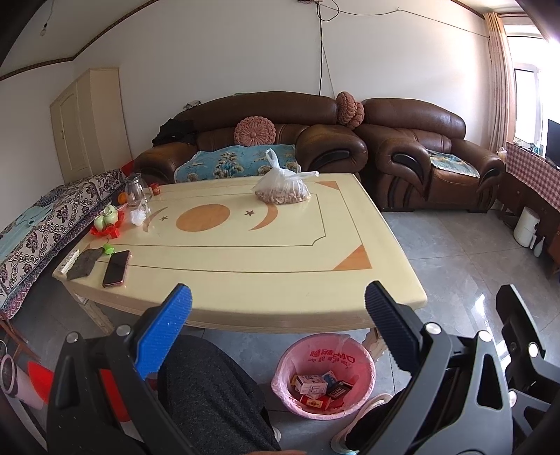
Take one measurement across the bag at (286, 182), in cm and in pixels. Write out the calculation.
Actual size ≈ 17.7 cm
Endpoints: (265, 174), (308, 191)
Size in the image = √((308 − 265)² + (191 − 174)²) = 46 px
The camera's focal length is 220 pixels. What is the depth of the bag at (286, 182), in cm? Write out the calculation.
Distance = focal length × actual size ÷ size in the image = 220 × 17.7 ÷ 46 = 84.7 cm
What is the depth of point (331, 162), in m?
1.388
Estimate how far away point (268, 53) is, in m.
1.670
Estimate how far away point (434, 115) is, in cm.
158.9
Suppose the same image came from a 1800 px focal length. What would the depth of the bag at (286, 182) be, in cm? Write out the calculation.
Distance = focal length × actual size ÷ size in the image = 1800 × 17.7 ÷ 46 = 692.6 cm
